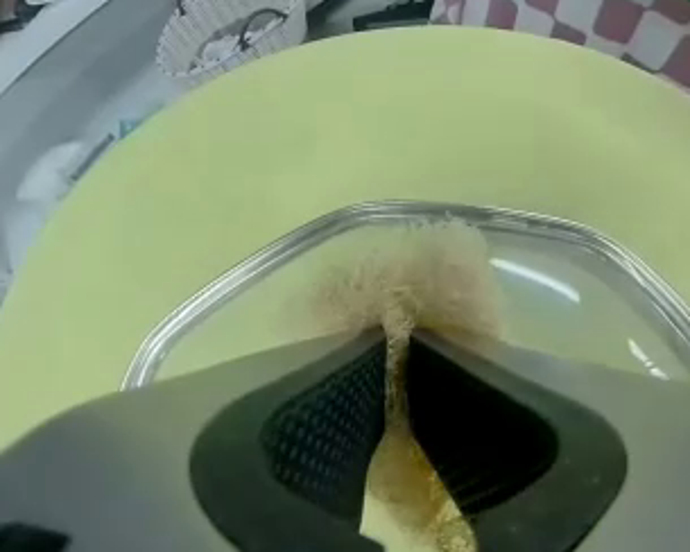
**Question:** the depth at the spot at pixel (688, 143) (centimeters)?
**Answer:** 14

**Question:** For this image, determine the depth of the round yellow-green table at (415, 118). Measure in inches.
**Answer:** 7

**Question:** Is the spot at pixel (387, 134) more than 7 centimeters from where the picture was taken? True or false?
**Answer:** True

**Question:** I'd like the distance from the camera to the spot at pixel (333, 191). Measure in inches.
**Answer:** 7

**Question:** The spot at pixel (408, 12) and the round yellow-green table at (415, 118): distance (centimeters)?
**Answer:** 130

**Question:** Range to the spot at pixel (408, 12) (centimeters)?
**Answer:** 106

